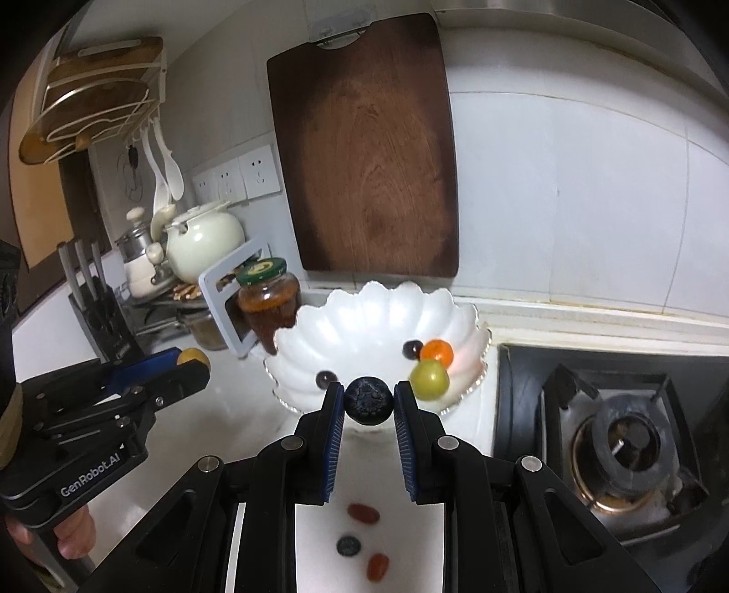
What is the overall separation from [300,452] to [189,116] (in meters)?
0.68

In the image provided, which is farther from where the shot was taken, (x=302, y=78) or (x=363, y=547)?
(x=302, y=78)

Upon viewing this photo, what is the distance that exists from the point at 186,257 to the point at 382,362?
1.209 feet

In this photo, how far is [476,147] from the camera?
1.003 feet

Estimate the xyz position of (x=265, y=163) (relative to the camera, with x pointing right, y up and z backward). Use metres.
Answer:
(-0.180, 0.264, -0.419)

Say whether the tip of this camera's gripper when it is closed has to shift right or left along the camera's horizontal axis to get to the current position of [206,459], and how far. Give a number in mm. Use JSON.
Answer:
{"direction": "left", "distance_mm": 49}

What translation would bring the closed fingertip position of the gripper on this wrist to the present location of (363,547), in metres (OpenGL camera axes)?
(-0.005, -0.176, -0.061)

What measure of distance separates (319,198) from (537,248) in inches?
13.23

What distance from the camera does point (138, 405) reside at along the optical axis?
8.7 centimetres

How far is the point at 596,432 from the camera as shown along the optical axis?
0.609 feet

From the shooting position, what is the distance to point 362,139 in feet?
1.08

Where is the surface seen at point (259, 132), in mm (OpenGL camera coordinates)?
(-191, 317, -392)

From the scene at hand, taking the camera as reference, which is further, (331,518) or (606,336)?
(606,336)

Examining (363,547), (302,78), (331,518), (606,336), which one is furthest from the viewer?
(606,336)

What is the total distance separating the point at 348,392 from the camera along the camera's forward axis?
119mm

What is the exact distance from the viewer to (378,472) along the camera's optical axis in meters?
0.26

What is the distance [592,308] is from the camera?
13.91 inches

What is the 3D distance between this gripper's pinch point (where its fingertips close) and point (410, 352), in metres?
0.26

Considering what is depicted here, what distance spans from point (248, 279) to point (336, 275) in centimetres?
17.8

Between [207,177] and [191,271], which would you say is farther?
[207,177]

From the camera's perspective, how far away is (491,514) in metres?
0.05

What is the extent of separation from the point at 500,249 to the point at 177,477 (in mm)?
553

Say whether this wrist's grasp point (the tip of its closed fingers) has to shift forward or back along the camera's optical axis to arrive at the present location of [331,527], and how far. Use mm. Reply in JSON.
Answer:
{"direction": "forward", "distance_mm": 82}

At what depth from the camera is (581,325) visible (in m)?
0.36

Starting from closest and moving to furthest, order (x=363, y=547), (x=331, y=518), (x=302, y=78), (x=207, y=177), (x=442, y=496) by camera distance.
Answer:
1. (x=442, y=496)
2. (x=363, y=547)
3. (x=331, y=518)
4. (x=302, y=78)
5. (x=207, y=177)

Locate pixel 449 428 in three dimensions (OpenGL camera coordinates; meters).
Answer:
(0.092, -0.130, -0.291)

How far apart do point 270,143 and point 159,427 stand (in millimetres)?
507
